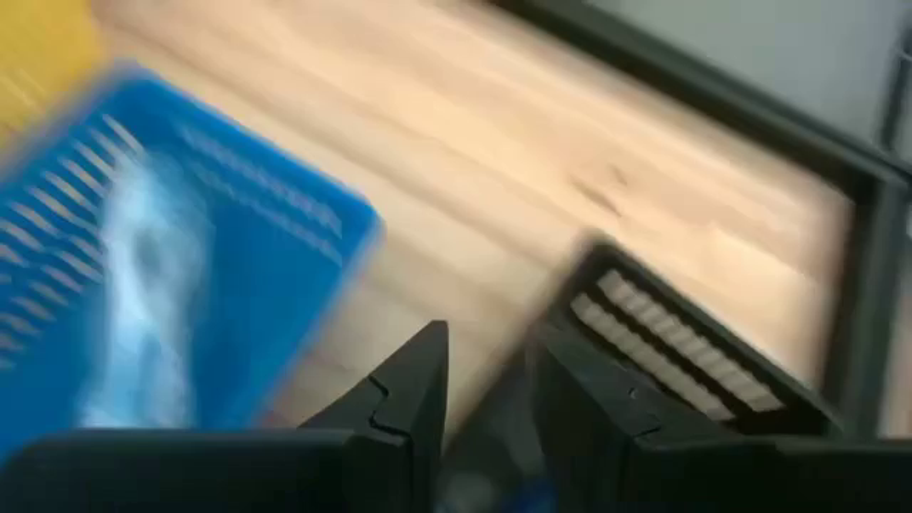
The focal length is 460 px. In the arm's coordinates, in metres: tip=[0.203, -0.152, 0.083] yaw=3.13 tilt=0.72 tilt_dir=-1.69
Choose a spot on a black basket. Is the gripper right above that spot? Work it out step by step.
Black basket: pixel (616, 304)
Going straight down, the gripper lands at: (454, 379)
Gap right in the image ≈ 0.061 m
Gap up in the image ≈ 0.027 m
Image right, in the arm's axes = (cos(yaw), sin(yaw)) = (cos(3.13), sin(3.13)) = (-1.000, 0.012)
Image up, in the arm's axes = (-sin(yaw), cos(yaw)) = (-0.012, -1.000)
Move = gap right × image right + gap up × image up = 0.061 × (-1.000, 0.012) + 0.027 × (-0.012, -1.000) = (-0.061, -0.026) m
Goal = tip + move = (0.203, -0.152) + (-0.061, -0.026) = (0.142, -0.178) m
Distance to move = √((-0.061)² + (-0.026)²) = 0.066 m
Lined up (within 0.02 m)? 0.066 ≥ 0.02, so no
